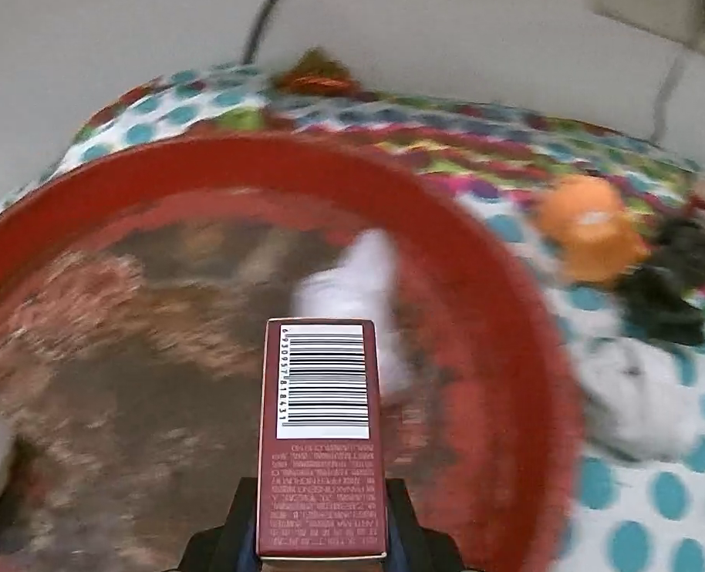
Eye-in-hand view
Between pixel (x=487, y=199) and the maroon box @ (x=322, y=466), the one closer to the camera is the maroon box @ (x=322, y=466).
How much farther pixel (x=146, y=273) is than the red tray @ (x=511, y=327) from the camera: 4 cm.
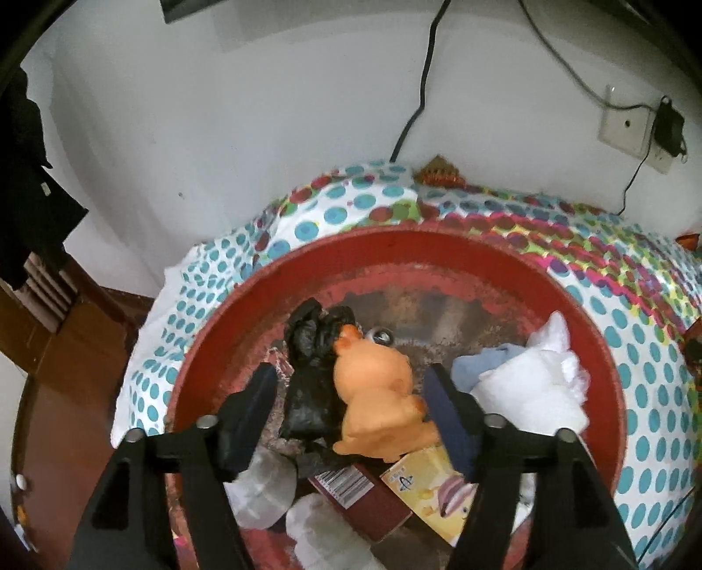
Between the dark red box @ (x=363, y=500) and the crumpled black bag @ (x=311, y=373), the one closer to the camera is the dark red box.
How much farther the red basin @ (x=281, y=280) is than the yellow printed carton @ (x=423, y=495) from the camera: 11 cm.
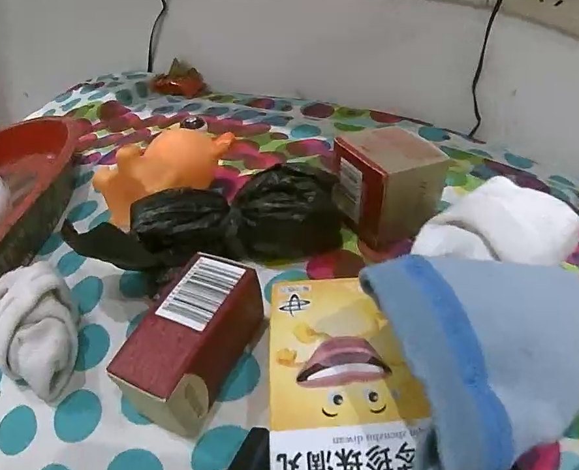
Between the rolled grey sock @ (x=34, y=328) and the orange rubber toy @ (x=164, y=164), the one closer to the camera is the rolled grey sock.
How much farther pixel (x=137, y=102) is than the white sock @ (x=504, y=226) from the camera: 29 cm.
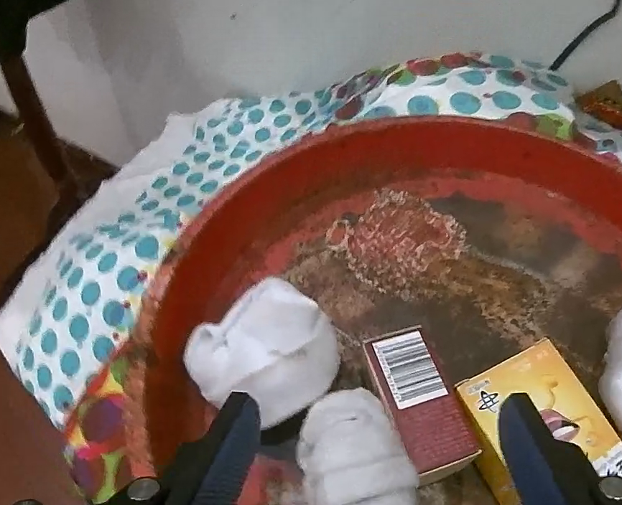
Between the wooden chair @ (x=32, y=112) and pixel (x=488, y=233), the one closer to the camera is pixel (x=488, y=233).
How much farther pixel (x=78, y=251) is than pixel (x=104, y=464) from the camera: 25 cm.
